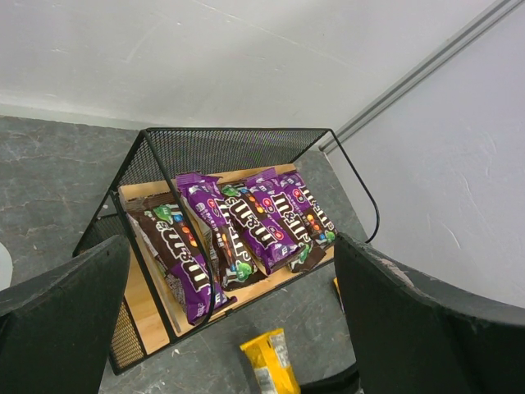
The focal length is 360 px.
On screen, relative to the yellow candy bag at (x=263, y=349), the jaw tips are higher.
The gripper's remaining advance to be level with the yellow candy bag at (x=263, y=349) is 63 millimetres.
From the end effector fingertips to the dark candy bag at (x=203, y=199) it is 211 millimetres.
